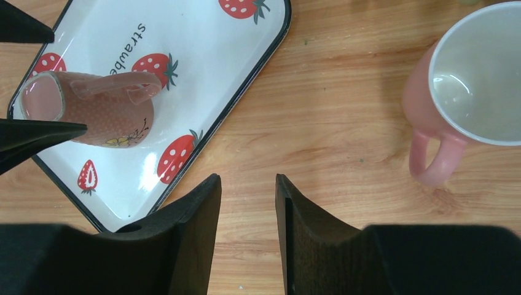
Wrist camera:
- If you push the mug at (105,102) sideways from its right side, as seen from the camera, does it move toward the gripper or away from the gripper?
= away from the gripper
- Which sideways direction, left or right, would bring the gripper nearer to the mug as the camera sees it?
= left
